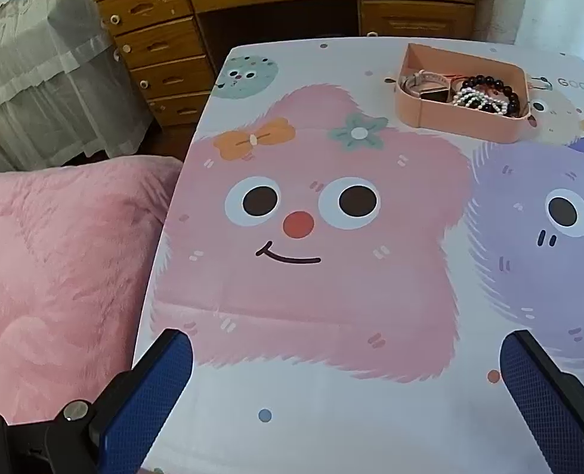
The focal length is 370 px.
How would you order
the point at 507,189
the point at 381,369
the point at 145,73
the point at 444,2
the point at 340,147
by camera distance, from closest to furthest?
the point at 381,369, the point at 507,189, the point at 340,147, the point at 444,2, the point at 145,73

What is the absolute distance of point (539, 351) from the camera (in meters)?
0.084

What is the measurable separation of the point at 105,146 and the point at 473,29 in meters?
1.384

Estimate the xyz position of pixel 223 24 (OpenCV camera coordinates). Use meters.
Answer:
(-0.255, -0.713, 1.088)

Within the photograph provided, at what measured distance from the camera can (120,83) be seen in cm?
122.7

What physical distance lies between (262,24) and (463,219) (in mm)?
1229

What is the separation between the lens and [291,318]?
353 millimetres

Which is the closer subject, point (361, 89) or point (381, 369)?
point (381, 369)

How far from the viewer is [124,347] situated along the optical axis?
560 millimetres

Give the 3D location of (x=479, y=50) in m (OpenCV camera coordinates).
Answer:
(0.308, -0.318, 0.503)

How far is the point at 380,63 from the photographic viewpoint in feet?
1.689

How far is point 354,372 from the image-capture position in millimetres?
316

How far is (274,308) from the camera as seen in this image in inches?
14.19

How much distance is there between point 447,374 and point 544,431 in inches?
9.78

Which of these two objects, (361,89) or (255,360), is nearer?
(255,360)

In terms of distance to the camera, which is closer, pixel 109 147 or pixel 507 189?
pixel 507 189

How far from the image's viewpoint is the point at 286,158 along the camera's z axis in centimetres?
45.0

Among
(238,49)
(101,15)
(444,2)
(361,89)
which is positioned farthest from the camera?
(101,15)

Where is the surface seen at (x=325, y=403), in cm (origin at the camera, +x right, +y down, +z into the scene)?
(2.7, 15.0, 30.7)

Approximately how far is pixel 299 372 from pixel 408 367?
0.331ft

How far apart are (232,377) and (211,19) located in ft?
3.589

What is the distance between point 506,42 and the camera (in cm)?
65.0

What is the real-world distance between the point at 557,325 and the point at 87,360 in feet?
2.176
